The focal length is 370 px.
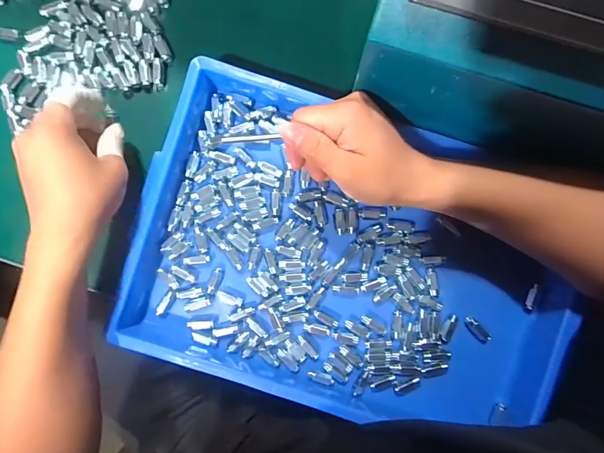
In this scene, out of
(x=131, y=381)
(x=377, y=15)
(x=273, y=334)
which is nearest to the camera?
(x=377, y=15)

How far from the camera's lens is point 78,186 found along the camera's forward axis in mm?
300

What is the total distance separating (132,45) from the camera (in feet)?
1.319

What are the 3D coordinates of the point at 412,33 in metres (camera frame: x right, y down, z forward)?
(0.070, -0.121, 0.235)

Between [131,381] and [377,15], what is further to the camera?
[131,381]

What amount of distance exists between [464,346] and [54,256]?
39.1 cm

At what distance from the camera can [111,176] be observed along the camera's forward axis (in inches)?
12.59

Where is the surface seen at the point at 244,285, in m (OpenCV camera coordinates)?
(-0.062, 0.063, 0.398)

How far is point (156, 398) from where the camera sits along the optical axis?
1.711 feet

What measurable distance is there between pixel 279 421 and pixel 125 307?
8.70 inches

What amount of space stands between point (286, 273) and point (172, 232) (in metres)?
0.128

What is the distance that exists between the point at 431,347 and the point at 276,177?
0.781 feet

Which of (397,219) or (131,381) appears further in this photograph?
(131,381)

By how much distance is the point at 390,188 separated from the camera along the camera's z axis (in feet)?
0.959

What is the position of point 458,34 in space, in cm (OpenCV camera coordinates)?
(9.6, -11.7, 22.8)

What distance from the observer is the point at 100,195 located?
310mm

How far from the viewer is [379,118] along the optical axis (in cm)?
28.6

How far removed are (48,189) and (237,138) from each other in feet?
0.586

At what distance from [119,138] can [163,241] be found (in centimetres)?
11.1

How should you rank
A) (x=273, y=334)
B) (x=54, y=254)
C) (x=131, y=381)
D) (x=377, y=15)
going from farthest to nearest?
(x=131, y=381)
(x=273, y=334)
(x=54, y=254)
(x=377, y=15)

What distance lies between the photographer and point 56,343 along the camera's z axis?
0.978 ft

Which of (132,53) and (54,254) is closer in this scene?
(54,254)

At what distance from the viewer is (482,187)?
0.299 m
